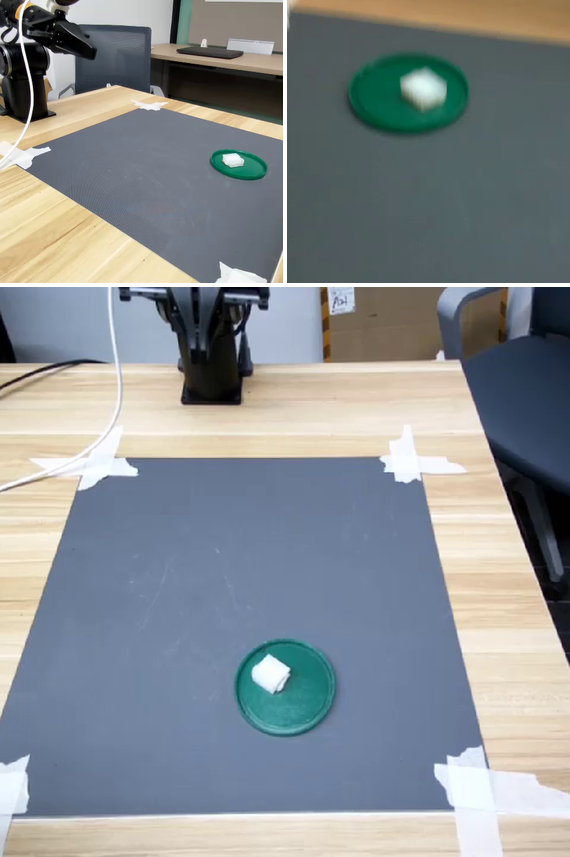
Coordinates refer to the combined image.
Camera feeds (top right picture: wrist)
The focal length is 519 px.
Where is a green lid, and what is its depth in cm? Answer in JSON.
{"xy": [375, 107], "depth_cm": 36.7}
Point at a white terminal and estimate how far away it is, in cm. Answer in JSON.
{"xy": [421, 88], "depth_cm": 37.2}
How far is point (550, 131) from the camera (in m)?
0.368
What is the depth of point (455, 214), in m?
0.311
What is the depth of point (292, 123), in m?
0.355
